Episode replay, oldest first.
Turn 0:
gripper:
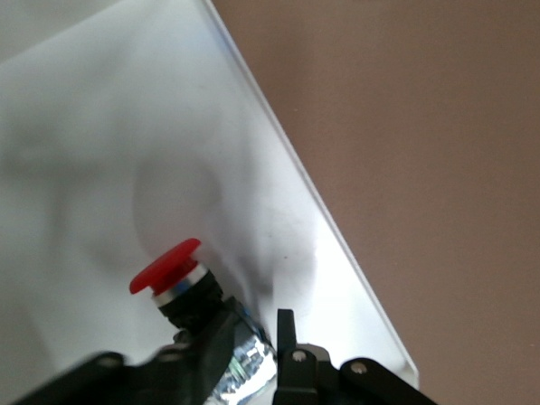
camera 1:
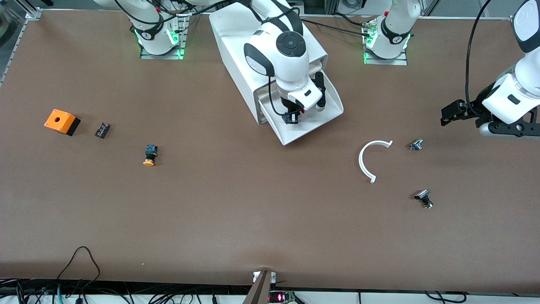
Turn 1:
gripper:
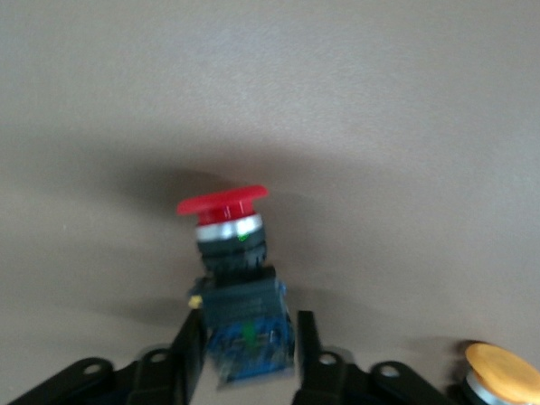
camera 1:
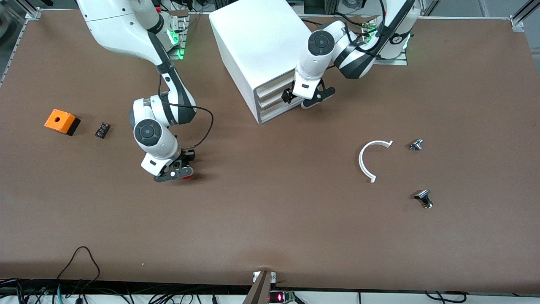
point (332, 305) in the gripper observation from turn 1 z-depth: 0.18m.
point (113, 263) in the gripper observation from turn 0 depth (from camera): 0.18m.
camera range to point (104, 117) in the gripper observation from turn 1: 0.16m.
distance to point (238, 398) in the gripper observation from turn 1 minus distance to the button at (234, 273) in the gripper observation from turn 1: 0.05m.
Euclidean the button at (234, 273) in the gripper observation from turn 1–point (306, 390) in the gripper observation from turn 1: 0.06m.
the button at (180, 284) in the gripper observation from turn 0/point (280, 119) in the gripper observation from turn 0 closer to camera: The button at (180, 284) in the gripper observation from turn 0.
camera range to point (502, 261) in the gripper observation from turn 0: 0.33m.
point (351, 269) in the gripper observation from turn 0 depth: 0.19m.
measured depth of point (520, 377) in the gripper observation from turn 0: 0.34m.
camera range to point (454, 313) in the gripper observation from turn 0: 0.33m.
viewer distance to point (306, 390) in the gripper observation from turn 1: 0.10m.
